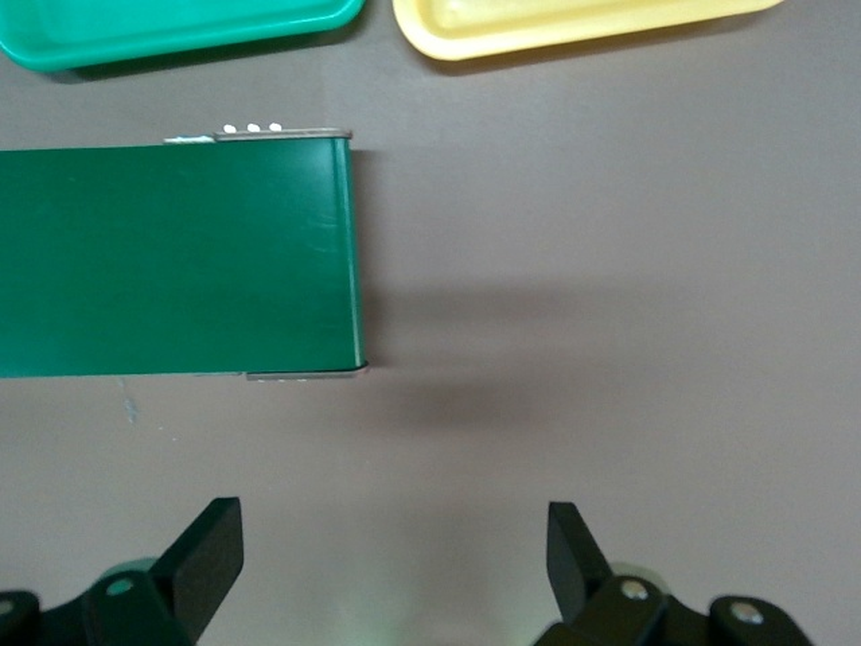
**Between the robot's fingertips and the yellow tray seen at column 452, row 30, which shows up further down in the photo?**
The robot's fingertips.

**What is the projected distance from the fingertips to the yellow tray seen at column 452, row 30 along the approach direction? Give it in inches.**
8.4 inches.

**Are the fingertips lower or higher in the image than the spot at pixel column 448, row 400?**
Lower.

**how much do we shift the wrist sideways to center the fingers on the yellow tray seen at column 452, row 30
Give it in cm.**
2.6 centimeters to the right.

